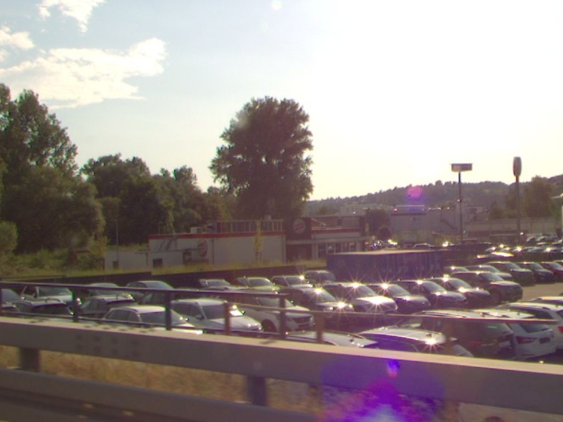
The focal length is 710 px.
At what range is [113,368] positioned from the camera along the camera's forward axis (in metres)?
4.18

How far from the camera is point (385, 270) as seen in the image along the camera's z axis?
4119 centimetres

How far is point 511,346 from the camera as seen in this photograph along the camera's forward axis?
57.8 ft

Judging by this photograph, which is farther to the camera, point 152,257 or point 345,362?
point 152,257

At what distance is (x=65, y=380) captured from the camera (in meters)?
7.39

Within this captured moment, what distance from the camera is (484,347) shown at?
56.5 feet

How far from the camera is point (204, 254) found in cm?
7812

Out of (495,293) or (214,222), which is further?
(214,222)

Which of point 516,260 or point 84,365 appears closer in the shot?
point 84,365

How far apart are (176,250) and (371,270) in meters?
39.5

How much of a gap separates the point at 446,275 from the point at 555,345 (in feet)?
87.1

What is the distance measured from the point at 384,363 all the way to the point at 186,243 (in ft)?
223

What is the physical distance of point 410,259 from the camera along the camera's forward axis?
138ft

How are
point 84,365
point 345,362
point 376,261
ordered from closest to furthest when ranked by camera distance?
point 84,365 → point 345,362 → point 376,261

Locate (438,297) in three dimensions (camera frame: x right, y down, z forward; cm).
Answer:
(718, 381, 3171)

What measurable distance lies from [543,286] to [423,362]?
1427 inches

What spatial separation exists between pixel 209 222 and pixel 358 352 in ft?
224

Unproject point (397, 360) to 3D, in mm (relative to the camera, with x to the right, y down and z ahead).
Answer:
(2649, 3277, 15868)

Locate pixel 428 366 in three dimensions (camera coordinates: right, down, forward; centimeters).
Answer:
(320, 327, 1510)

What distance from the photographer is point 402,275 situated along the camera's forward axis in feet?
137

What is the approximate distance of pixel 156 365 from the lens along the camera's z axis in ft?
13.0

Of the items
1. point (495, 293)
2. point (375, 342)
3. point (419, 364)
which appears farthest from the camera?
point (495, 293)

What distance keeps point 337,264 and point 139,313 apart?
75.7 feet
